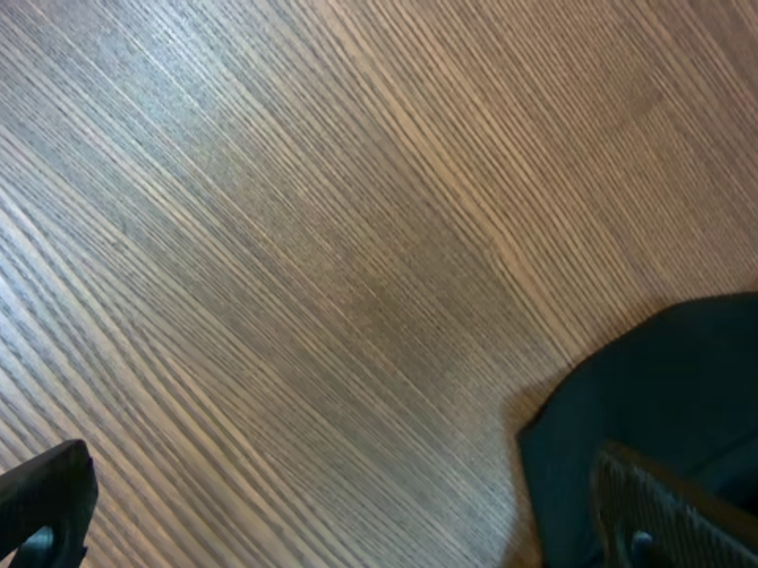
the black cloth at pixel (716, 388) left-right offset: Right: 0.165 m.
